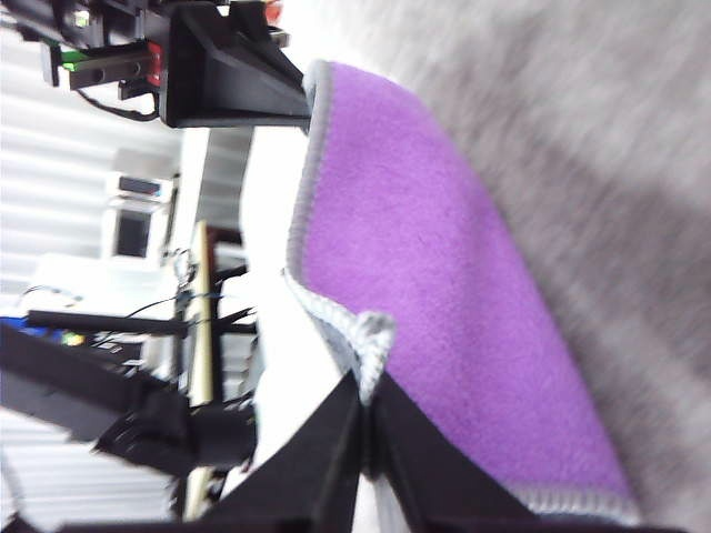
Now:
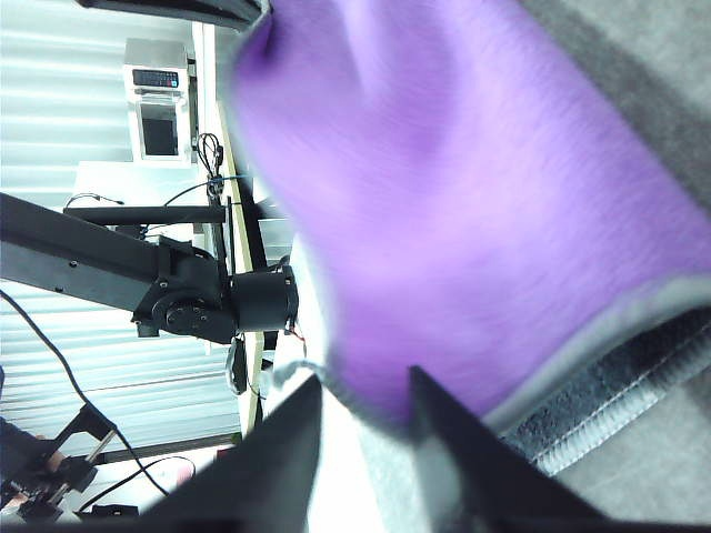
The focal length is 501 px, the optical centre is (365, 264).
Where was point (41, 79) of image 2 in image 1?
[25, 172]
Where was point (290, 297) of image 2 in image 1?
[249, 438]
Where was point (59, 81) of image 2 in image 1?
[42, 177]
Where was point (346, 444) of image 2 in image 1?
out of view
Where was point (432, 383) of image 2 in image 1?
on the gripper
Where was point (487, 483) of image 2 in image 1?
on the gripper
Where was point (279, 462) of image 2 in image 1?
on the gripper
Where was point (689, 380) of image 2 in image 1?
out of view
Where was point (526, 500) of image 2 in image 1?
on the gripper
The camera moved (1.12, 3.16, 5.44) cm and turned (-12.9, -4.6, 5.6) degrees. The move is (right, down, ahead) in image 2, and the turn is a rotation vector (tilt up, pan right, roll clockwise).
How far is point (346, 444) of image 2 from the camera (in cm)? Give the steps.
Same point in image 1: out of view, so can't triangulate
Depth by eye ~ 36.3 cm
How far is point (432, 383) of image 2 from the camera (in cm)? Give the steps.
Same point in image 1: it moves with the camera, so can't triangulate
Depth by eye ~ 11.6 cm
